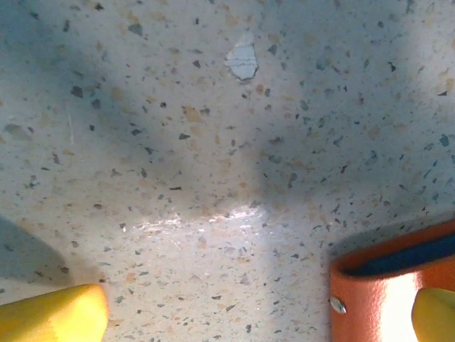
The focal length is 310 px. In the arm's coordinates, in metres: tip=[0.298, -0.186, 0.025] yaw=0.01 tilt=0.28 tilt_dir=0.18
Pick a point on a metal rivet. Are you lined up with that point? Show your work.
Metal rivet: pixel (337, 305)
Spot straight below the gripper: (246, 272)
Gap right in the image ≈ 0.033 m
Gap up in the image ≈ -0.015 m
Image right, in the arm's axes = (cos(yaw), sin(yaw)) = (cos(0.01), sin(0.01)) = (1.000, 0.010)
Image up, in the arm's axes = (-sin(yaw), cos(yaw)) = (-0.010, 1.000)
Move = gap right * image right + gap up * image up = 0.033 * (1.000, 0.010) + (-0.015) * (-0.010, 1.000) = (0.033, -0.015) m
Goal = tip + move = (0.298, -0.186) + (0.033, -0.015) = (0.331, -0.201) m
Distance to move = sqrt(0.033^2 + (-0.015)^2) = 0.036 m
Lined up (within 0.02 m)? 0.036 >= 0.02, so no
